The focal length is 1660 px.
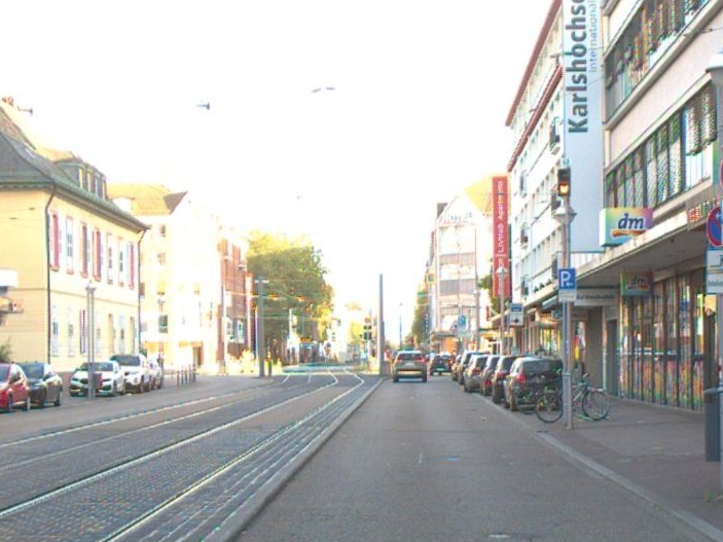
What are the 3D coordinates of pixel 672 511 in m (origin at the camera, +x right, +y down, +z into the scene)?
(3.04, 2.24, 16.01)

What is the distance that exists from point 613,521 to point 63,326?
65.8m

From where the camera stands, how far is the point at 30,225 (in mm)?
75772

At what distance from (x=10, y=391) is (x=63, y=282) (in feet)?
92.9

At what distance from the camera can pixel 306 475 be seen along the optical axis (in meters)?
20.8

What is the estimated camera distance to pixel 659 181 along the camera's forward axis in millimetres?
43518

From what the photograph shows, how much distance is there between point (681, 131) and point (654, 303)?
6.43 m

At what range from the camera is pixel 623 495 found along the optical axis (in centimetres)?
1800

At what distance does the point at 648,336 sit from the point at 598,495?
30.1 metres

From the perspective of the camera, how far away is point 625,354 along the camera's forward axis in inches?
2031

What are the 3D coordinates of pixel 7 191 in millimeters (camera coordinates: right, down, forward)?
(-15818, -3361, 75840)

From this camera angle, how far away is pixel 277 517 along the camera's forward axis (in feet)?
50.4

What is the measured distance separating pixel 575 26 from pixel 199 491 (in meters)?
39.6

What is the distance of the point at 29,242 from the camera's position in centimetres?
7576

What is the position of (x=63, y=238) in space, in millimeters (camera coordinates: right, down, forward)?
(-13971, -1448, 79094)

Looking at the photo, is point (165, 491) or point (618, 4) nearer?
point (165, 491)

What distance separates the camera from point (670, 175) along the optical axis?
41.6 metres

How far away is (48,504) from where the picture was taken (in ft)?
54.5

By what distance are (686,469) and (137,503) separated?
7.98m
